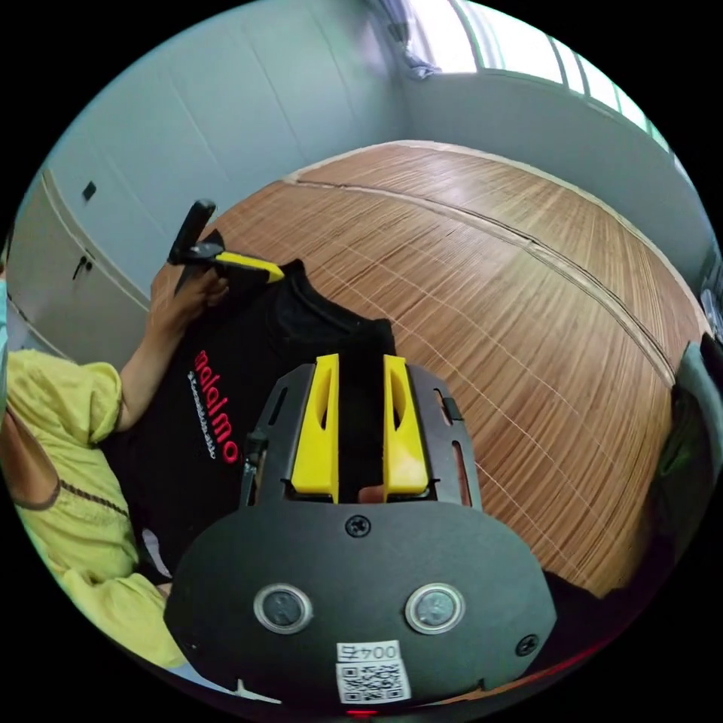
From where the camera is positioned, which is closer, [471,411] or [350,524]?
[350,524]

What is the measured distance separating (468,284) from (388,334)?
0.162 metres

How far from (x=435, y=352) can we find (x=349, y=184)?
2.184 feet

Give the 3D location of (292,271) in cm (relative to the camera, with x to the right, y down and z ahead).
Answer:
(-12.0, -17.8, 35.4)

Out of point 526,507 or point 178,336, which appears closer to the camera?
point 526,507

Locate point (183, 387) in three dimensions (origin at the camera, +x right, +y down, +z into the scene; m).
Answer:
(-0.331, 0.035, 0.319)

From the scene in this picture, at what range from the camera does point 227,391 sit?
290 mm

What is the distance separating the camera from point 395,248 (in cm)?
34.5

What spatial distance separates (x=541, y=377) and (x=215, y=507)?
46.5 centimetres

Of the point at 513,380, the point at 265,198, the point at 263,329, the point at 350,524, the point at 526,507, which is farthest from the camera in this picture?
the point at 265,198

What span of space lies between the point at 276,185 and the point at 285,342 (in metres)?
1.020

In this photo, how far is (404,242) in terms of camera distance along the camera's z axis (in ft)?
1.143

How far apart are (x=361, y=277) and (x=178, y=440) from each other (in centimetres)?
42.5

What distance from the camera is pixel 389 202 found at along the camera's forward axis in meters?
0.430

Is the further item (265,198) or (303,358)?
(265,198)

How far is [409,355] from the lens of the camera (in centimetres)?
25.4

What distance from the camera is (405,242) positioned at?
0.348 meters

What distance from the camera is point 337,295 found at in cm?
32.5

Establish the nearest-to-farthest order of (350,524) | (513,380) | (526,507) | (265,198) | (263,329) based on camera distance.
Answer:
(350,524)
(526,507)
(513,380)
(263,329)
(265,198)

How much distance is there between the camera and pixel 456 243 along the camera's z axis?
322 mm

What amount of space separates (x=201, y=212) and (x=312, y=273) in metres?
0.230

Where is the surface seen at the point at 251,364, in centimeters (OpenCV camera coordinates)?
(-16.2, -0.6, 29.8)

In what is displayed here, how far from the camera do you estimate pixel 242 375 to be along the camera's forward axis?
294 millimetres
